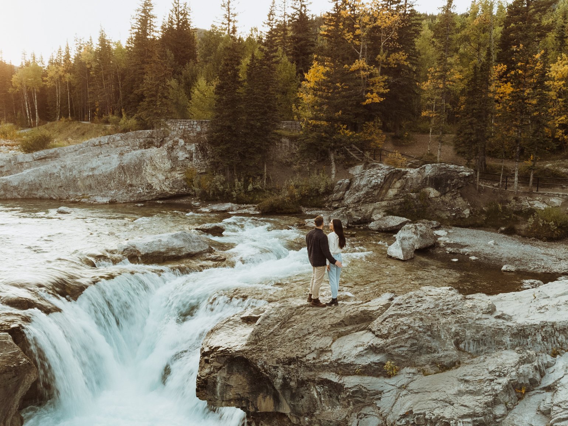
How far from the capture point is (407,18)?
41.4 m

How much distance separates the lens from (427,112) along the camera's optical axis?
3567 cm

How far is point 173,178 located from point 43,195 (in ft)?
38.0

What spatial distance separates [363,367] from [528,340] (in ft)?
10.4

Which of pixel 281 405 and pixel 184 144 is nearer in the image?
pixel 281 405

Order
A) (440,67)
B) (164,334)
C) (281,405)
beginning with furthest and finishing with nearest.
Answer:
1. (440,67)
2. (164,334)
3. (281,405)

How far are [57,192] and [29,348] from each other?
102ft

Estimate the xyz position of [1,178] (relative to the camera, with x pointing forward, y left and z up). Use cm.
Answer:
(3564, 2493, 306)

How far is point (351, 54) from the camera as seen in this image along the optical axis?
38504mm

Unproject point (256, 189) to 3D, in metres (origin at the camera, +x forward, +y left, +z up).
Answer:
(35.47, 2.45, 2.06)

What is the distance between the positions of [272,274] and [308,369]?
8515mm

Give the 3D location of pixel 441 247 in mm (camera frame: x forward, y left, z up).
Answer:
(22054, -8595, -1887)

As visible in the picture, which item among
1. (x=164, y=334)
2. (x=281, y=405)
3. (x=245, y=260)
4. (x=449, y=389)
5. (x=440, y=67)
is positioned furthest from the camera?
(x=440, y=67)

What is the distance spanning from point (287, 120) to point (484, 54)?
21.7 meters

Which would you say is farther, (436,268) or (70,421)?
(436,268)

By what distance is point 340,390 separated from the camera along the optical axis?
7.81 m

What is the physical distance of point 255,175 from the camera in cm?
3631

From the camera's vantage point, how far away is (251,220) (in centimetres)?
2740

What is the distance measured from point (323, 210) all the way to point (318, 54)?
23.5m

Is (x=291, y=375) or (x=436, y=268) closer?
(x=291, y=375)

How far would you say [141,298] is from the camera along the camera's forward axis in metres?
13.9

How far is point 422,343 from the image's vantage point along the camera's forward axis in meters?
7.87

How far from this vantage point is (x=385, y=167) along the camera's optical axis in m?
30.5
